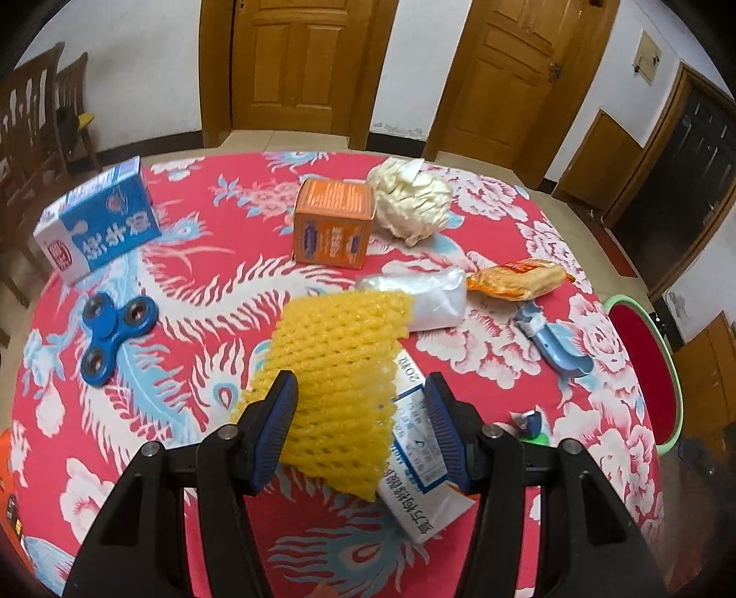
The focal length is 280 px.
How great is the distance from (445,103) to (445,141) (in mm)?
410

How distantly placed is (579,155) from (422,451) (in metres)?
2.365

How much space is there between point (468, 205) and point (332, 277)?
7.37 inches

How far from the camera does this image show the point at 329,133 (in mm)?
1573

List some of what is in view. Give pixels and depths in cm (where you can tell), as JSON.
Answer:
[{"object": "blue plastic scoop", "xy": [552, 343], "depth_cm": 17.5}, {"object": "crumpled white paper ball", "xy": [410, 203], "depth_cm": 18.8}, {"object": "yellow foam net", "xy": [341, 364]}, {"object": "orange snack packet", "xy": [515, 278], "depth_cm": 17.5}, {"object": "white printed box", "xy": [423, 474], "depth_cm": 10.8}, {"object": "blue milk carton", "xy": [99, 226]}]

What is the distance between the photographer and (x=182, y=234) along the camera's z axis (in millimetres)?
190

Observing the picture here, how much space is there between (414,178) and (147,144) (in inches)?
76.54

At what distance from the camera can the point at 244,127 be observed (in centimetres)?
147.5

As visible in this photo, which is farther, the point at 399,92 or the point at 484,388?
the point at 399,92

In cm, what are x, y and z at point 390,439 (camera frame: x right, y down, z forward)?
(1.0, 5.5, 10.6)

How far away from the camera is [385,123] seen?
1.370 m

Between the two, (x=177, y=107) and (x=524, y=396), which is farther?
(x=177, y=107)

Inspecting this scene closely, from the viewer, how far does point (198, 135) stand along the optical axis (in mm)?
1240

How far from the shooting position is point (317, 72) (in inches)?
48.04

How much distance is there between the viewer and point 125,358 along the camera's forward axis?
126 millimetres

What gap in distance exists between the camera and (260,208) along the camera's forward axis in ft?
0.723

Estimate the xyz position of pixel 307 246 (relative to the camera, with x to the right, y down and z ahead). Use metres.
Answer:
(-0.037, -0.037, 0.178)

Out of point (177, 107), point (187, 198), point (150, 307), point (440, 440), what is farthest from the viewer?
point (177, 107)
